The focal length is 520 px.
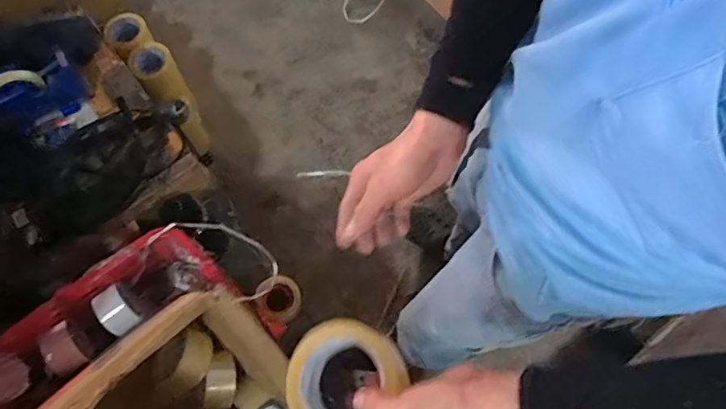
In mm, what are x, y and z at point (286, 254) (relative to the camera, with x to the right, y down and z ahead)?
(-205, 133, 1379)

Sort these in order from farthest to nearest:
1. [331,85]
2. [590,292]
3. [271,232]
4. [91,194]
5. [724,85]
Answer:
[331,85]
[271,232]
[91,194]
[590,292]
[724,85]

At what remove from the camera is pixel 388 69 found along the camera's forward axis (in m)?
1.545

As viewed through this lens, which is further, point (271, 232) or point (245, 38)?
point (245, 38)

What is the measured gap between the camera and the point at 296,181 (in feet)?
4.670

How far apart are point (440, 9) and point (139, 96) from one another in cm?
94.3

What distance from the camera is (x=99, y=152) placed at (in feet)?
3.213

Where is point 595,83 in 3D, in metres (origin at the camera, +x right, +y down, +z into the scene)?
(0.133, -0.070, 0.302)

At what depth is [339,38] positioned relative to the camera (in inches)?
62.41

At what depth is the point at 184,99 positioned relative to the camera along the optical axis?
129.8cm

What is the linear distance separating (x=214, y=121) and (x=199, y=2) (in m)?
0.430

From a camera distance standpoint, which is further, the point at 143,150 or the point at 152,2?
the point at 152,2

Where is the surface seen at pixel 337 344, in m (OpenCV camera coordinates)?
(-0.025, 0.134, 0.498)

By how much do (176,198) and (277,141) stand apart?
0.487 metres

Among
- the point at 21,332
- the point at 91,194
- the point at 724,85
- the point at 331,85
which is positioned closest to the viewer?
the point at 724,85

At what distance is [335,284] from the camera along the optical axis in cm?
136.5

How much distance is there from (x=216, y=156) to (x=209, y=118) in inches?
4.70

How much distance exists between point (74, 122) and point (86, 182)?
0.134 m

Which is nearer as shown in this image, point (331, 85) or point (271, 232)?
point (271, 232)

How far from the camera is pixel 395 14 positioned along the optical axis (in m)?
1.592

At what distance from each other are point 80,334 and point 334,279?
666mm

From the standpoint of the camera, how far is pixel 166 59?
1.244 metres

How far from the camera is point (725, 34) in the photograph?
206 mm
